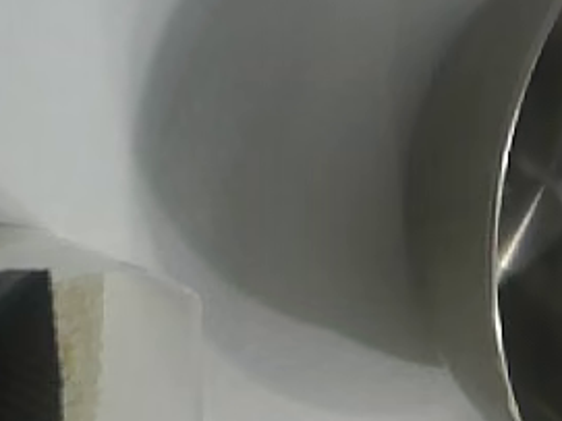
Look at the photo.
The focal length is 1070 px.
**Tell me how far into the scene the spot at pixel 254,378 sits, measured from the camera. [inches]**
It's 14.3in away.

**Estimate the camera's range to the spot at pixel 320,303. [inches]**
Roughly 14.6in.

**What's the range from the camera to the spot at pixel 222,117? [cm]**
Roughly 34.5cm.

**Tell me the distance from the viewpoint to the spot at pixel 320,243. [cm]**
Depth: 36.8cm.

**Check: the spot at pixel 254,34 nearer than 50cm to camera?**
Yes

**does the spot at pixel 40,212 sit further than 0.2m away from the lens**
Yes

